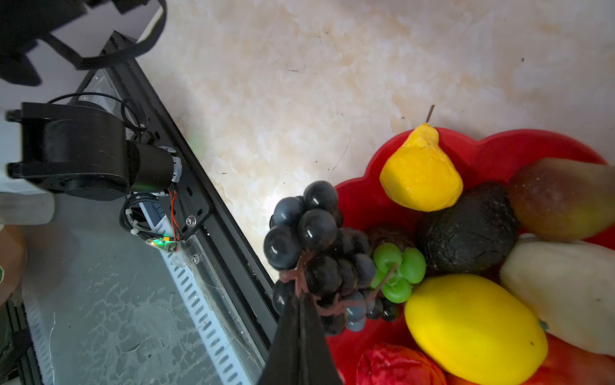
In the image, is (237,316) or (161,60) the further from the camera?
(161,60)

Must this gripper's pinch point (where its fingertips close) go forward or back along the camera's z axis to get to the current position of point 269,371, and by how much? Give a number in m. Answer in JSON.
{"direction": "back", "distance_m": 0.037}

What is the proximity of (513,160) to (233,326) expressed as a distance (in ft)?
1.093

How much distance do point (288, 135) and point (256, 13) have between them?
0.179m

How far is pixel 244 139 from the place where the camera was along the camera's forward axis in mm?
299

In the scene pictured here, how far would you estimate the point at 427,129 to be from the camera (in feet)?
0.557

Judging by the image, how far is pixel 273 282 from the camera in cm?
26.7

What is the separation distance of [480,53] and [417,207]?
16.9cm

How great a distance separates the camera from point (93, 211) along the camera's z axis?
395 mm

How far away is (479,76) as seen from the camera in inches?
8.25

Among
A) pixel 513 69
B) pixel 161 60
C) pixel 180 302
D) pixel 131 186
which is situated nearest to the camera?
pixel 513 69

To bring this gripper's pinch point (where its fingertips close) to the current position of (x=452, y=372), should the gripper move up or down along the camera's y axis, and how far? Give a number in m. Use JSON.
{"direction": "down", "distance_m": 0.077}

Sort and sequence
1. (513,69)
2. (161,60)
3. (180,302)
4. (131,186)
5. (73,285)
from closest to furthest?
(513,69) → (131,186) → (180,302) → (161,60) → (73,285)

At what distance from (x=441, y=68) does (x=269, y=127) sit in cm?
20.2

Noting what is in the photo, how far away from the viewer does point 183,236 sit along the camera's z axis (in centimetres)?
30.8

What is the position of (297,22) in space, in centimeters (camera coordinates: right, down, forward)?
(-0.3, -20.0, 28.4)

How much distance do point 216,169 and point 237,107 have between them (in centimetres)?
8.8

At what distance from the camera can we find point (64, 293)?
40.6 cm

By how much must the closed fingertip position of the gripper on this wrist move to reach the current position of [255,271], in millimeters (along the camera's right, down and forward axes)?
(-58, 53, 181)

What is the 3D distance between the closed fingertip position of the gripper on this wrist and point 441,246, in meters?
0.130

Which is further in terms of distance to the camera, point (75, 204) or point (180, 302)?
point (75, 204)

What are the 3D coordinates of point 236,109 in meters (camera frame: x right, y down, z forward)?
(-0.090, -0.100, 0.307)

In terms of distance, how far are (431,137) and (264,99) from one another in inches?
8.23

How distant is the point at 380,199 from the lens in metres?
0.205

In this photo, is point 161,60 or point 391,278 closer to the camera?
point 391,278

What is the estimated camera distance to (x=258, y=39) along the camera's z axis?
0.303 metres

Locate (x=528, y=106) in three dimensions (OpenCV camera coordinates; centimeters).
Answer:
(20.8, -6.6, 19.5)
